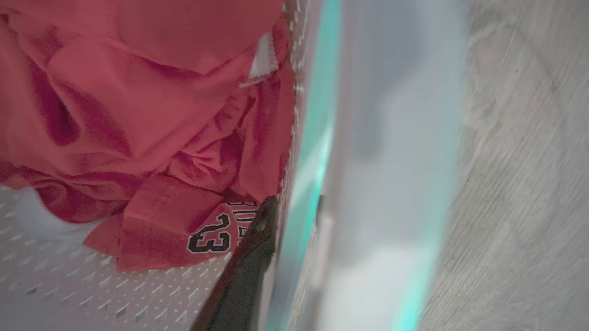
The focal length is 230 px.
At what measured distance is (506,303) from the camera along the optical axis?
21.6cm

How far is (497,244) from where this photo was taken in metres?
0.198

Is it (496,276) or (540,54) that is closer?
(540,54)

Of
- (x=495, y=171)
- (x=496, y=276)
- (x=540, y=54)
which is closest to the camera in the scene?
(x=540, y=54)

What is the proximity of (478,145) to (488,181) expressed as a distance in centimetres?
3.4

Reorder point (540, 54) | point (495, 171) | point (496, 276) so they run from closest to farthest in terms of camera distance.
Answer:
point (540, 54) → point (495, 171) → point (496, 276)

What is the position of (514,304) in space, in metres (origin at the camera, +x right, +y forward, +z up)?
(0.226, 0.215, -0.143)

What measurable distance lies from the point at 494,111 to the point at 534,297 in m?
0.204

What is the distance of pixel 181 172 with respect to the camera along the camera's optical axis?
0.181 metres

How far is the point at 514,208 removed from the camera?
18.5 cm

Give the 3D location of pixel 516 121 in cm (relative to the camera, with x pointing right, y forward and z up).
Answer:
(16.7, 16.1, 3.2)

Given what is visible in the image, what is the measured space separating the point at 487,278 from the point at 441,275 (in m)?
0.044

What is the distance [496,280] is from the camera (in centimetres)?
20.9

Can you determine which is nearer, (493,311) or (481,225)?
(481,225)

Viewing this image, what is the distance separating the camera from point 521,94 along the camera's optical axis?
0.154 meters

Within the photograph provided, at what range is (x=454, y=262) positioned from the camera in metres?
0.210

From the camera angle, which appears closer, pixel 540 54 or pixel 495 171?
pixel 540 54

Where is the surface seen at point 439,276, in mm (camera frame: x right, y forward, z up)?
(144, 216, -110)

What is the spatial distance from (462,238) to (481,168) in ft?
0.226

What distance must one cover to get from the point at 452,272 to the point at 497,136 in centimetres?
13.4

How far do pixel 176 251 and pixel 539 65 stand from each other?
30.3 cm

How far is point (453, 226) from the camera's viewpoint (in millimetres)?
199

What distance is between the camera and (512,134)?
164mm
